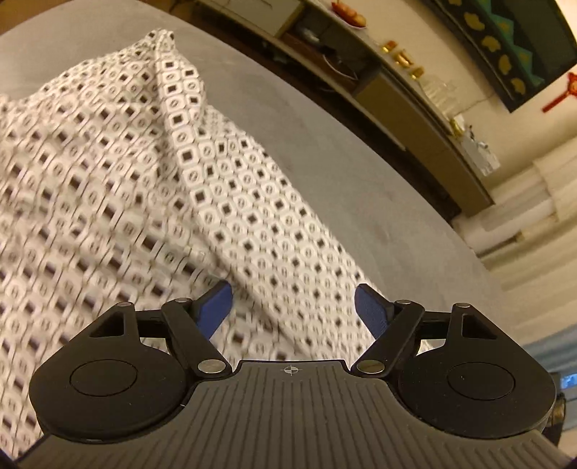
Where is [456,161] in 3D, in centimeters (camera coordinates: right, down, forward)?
(95.7, -39.0, 134.9)

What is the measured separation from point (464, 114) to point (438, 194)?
0.61m

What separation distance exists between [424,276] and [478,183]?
1.46m

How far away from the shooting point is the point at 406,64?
4.179 feet

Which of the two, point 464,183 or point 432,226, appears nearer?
point 432,226

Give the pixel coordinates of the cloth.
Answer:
(224, 188)

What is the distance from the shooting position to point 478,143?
1.48 meters

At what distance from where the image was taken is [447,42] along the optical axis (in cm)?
111.7

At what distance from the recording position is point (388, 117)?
129.5 centimetres

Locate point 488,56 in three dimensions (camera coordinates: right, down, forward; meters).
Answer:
(1.123, -0.990, 1.008)

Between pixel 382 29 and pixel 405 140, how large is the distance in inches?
27.50

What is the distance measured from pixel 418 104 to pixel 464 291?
113.2 centimetres

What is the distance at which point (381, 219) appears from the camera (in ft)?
1.25

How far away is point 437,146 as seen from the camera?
52.28 inches

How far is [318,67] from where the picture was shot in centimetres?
120.8

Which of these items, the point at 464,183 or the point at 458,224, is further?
the point at 458,224

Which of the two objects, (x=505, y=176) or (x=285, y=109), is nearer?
(x=285, y=109)

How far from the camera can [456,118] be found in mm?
1405
